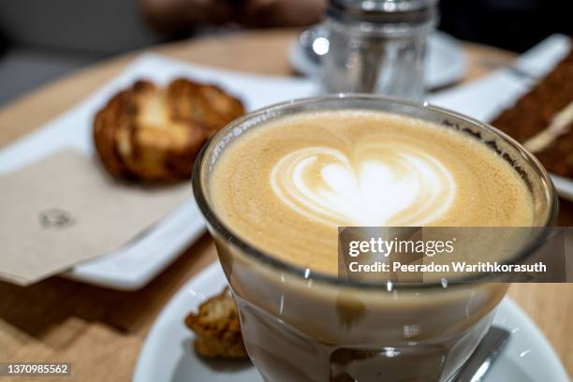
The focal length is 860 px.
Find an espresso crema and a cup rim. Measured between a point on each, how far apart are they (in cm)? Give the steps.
Espresso crema: pixel (358, 181), depth ≈ 24.8 cm
Cup rim: pixel (334, 278), depth ≈ 19.8 cm
Gap in the image plane ≈ 2.5 cm
Depth gap = 24.8 − 19.8 = 5.0 cm
Distance = √(gap in the image plane² + depth gap²) = √(2.5² + 5.0²) = 5.6 cm
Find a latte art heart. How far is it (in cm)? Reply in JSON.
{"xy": [364, 185], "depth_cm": 24.6}
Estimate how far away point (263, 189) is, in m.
0.238
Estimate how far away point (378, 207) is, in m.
0.235
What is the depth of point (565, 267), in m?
0.320
